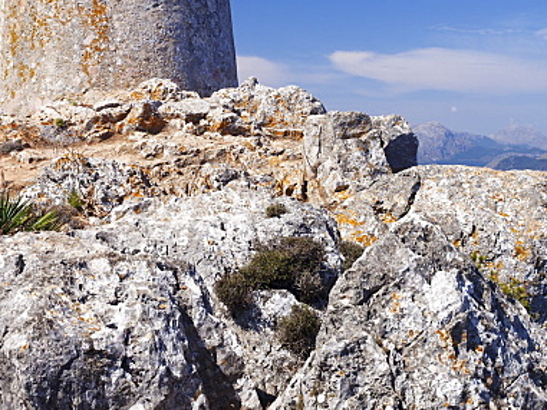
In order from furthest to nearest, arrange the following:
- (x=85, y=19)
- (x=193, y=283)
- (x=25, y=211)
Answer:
(x=85, y=19)
(x=25, y=211)
(x=193, y=283)

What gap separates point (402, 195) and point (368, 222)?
1.91ft

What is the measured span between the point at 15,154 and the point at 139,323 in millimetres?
8210

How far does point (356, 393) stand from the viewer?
6.11 metres

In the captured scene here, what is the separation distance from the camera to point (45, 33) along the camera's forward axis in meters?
16.1

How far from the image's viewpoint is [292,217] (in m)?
8.79

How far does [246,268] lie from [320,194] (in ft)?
9.73

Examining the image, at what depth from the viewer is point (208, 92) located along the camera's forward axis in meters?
17.2

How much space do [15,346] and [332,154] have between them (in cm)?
553

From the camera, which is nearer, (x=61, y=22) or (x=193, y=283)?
(x=193, y=283)

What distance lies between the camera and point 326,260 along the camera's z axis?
8.26m

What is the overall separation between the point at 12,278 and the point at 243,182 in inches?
146

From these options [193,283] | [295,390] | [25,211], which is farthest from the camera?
[25,211]

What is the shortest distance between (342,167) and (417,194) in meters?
1.70

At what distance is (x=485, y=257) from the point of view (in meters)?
8.24

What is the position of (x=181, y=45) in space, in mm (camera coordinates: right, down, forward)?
(-1968, -3485, 16456)

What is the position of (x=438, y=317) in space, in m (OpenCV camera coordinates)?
(1.40, 0.94, 6.41)

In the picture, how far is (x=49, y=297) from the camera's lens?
6.94 meters

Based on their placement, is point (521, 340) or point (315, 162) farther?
point (315, 162)

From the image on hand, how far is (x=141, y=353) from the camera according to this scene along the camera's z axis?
668 cm

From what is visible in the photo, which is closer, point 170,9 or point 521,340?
point 521,340

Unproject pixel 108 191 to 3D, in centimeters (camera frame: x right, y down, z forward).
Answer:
(-227, -23, 1105)

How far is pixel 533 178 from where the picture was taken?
9.16m
